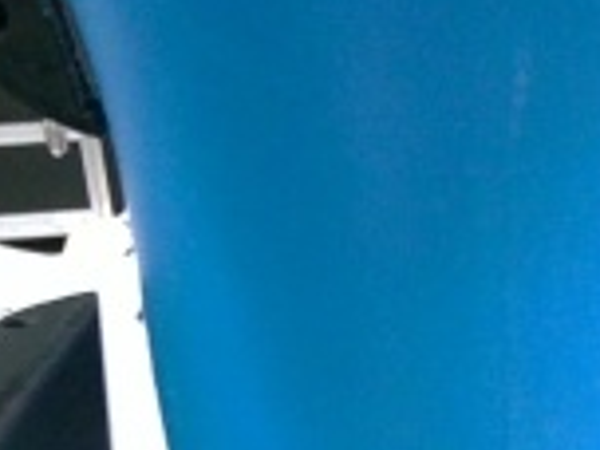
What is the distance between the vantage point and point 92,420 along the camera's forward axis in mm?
105

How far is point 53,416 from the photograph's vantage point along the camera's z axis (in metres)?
0.093

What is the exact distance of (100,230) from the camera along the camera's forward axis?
0.524m

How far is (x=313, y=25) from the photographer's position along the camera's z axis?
5.5 cm
